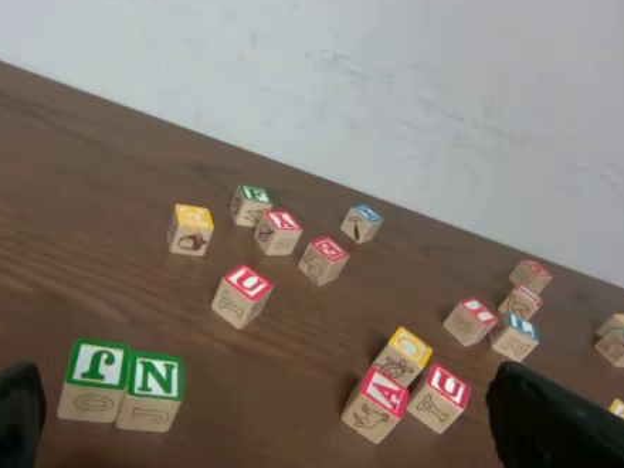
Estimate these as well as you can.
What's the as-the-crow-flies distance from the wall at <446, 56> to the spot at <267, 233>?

Around 324 mm.

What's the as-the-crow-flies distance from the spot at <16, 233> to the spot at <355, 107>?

Around 418 mm.

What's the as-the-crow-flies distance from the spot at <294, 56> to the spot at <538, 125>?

Around 327 mm.

